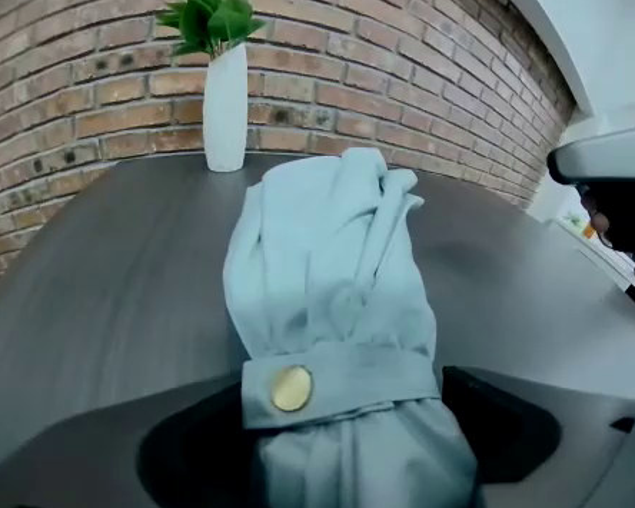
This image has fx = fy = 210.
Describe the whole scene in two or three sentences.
A pale blue-green folded umbrella, wrapped with a band that has a gold-coloured button, is seen up close above a smooth grey surface. Behind it, a white vase with green leaves stands against a brick wall. At the right edge, part of a white and black device is visible with what looks like fingers beside it.
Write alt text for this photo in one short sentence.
A folded pale blue-green umbrella in front of a grey table, with a white vase by a brick wall.
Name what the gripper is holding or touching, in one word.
Umbrella
Looking from the camera, how much further away is the spot at pixel x=341, y=123 than the spot at pixel x=372, y=231? Tell me briefly.
Looks like 0.414 m.
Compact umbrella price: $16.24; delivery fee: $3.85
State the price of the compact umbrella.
$16.24
Need to know the nearer one: the folded umbrella at x=326, y=265 or the spot at pixel x=537, y=169. Tell me briefly.
The folded umbrella at x=326, y=265, by the look of it.
From the camera's point of view, which is nearer: the spot at pixel x=182, y=143 or the spot at pixel x=180, y=232? Tell me briefly.
The spot at pixel x=180, y=232, I think.
